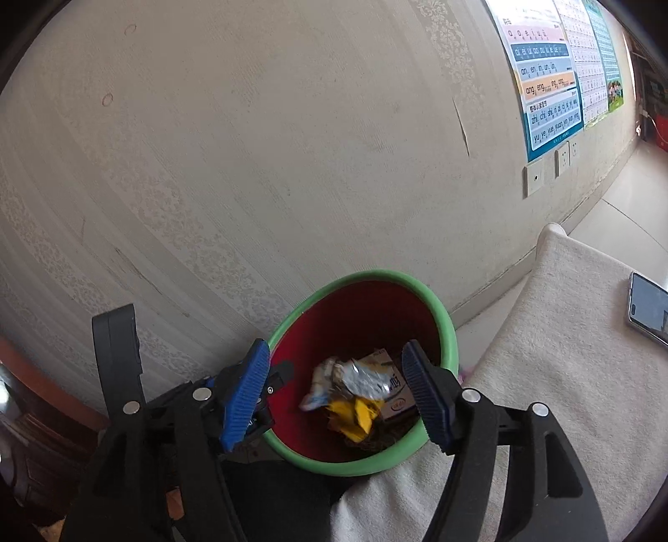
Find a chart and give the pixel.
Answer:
(547,71)

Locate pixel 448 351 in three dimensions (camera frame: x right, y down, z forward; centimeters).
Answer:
(10.1, 6.2, 20.6)

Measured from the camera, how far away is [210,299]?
0.41 meters

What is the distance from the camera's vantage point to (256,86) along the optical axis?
0.794 feet

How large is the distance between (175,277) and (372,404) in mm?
360

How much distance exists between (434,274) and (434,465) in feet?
1.40

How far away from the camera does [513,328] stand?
0.709ft

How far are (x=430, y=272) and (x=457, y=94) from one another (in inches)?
14.40

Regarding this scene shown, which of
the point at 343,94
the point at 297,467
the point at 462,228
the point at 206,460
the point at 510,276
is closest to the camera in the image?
the point at 206,460

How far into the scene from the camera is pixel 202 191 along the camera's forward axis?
0.30 metres

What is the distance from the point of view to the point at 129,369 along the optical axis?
0.10 meters

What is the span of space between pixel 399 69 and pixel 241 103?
0.23m

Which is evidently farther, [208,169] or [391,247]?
[391,247]

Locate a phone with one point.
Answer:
(649, 309)

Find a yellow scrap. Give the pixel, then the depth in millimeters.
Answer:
(359,415), 303 millimeters

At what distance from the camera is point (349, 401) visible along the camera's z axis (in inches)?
12.40

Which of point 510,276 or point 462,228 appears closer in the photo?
point 462,228

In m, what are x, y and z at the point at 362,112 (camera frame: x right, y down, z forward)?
(0.039, -0.236, 0.300)

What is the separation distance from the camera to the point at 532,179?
454 millimetres

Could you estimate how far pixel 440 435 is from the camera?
0.215 feet
